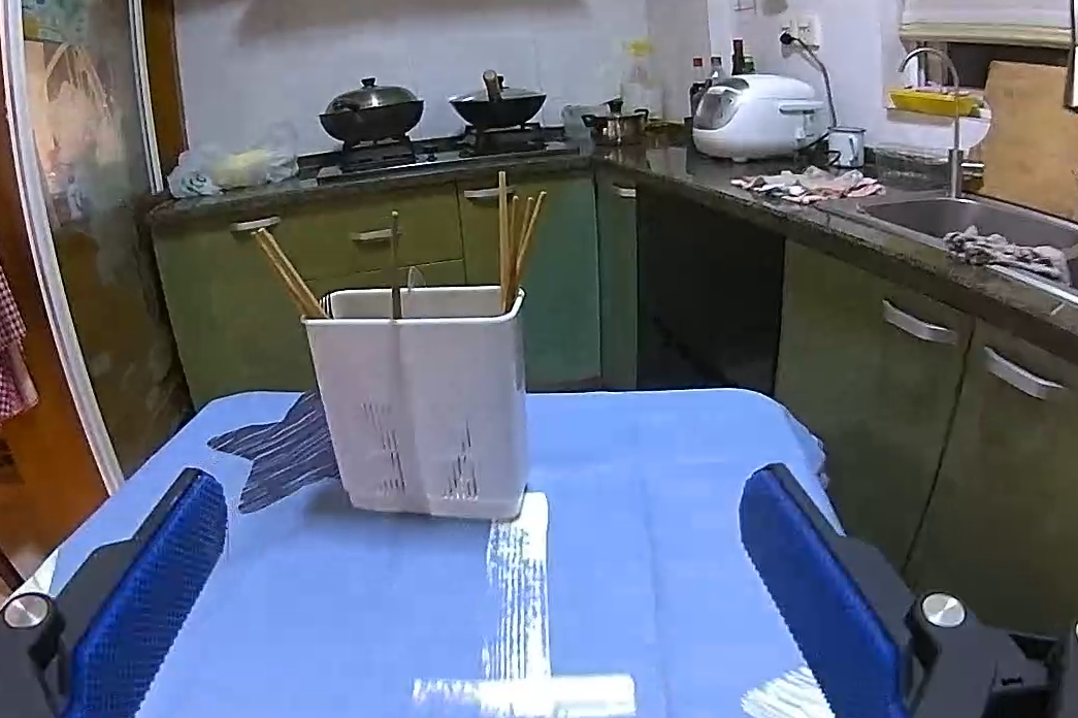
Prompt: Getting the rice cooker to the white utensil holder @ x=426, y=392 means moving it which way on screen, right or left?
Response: left

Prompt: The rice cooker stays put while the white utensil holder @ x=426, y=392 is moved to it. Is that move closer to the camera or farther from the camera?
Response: farther

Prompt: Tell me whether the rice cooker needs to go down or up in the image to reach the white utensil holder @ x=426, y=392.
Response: down

